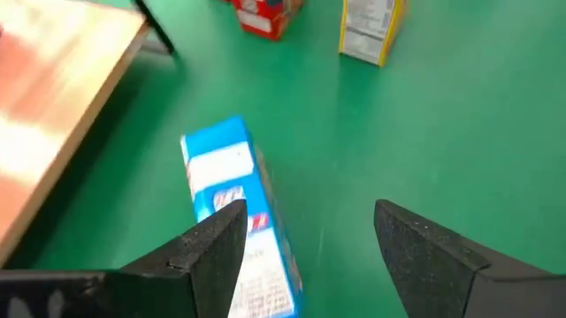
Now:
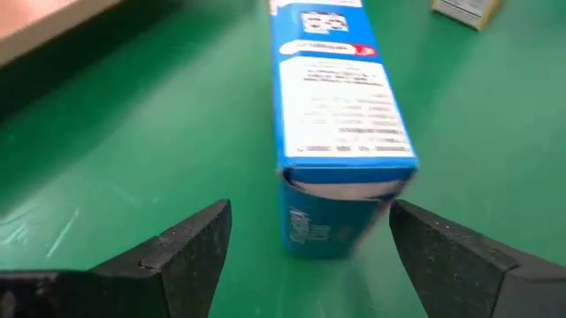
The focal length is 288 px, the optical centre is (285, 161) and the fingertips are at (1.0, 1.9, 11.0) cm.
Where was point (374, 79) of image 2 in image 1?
[268, 251]
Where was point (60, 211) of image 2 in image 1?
out of view
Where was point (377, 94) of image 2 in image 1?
[270, 268]
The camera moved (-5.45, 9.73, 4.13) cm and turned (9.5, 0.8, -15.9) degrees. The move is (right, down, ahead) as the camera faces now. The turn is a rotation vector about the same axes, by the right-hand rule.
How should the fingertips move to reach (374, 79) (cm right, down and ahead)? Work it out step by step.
In image 1: (268, 251)
Lens distortion: small
Without the rotation = (268, 251) rotated by (-9.5, -0.8, 15.9) degrees = (230, 297)
Shift in y = 297 − 79 = 218 px
Pixels from centre = 297 − 161 = 136 px
Depth = (focal length × move down − pixels from centre × move ahead) ÷ shift = (288 × 9.73 − 136 × 4.13) ÷ 218 = (2802.24 − 561.68) ÷ 218 = 2240.56 ÷ 218 = 10.3 cm
Right of the camera = (x − centre x) × depth ÷ focal length = (374 − 285) × 10.3 ÷ 288 = 3.2 cm
Down from the camera = (y − centre y) × depth ÷ focal length = (79 − 161) × 10.3 ÷ 288 = -2.9 cm
From the fingertips = (right, down, depth) − fingertips = (3.2, -2.9, 10.3) − (1.0, 1.9, 11.0) = (2.2, -4.8, -0.7) cm
Would the fingertips close on that exact spot? no
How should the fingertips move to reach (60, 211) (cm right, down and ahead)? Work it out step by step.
In image 1: out of view, so can't triangulate
Depth ≈ 14.6 cm
Right of the camera ≈ -11.6 cm
Down from the camera ≈ 2.6 cm
From the fingertips = (right, down, depth) − fingertips = (-11.6, 2.6, 14.6) − (1.0, 1.9, 11.0) = (-12.6, 0.7, 3.6) cm
Would the fingertips close on that exact spot? no
